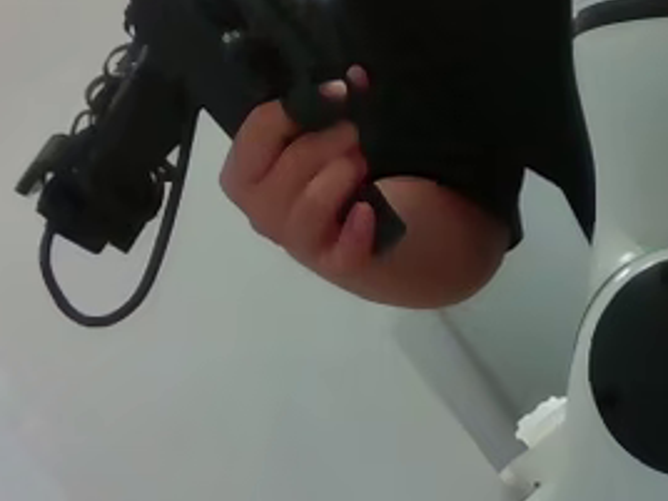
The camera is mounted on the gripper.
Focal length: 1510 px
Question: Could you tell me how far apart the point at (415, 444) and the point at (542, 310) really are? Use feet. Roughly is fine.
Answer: 7 feet

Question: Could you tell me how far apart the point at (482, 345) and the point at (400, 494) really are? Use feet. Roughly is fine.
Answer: 7 feet

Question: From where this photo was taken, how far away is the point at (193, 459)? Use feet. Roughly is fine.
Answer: 6 feet

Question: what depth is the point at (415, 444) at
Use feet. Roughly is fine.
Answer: 6 feet

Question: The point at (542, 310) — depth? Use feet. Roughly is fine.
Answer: 13 feet

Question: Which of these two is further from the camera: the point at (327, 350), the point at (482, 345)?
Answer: the point at (482, 345)

